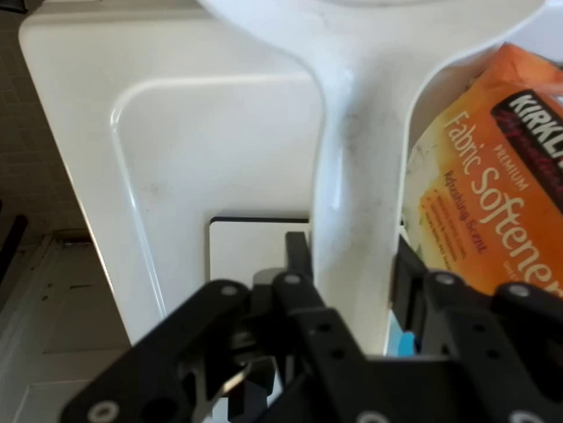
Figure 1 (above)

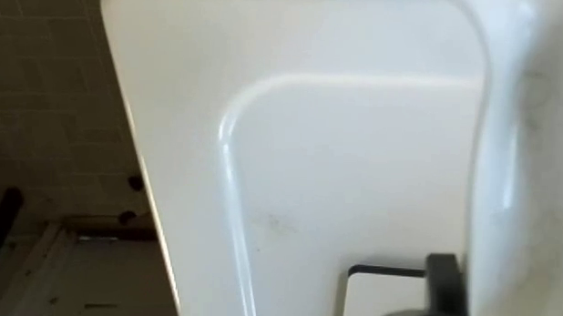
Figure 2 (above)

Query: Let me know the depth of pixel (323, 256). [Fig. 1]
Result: roughly 16.7 centimeters
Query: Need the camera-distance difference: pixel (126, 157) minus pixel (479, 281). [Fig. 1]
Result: roughly 8.6 centimeters
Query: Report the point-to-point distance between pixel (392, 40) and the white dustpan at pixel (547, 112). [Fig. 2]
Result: roughly 11.6 centimeters
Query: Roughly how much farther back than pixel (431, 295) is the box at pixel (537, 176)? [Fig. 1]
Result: roughly 6.7 centimeters
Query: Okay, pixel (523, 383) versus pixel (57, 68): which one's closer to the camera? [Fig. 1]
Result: pixel (523, 383)
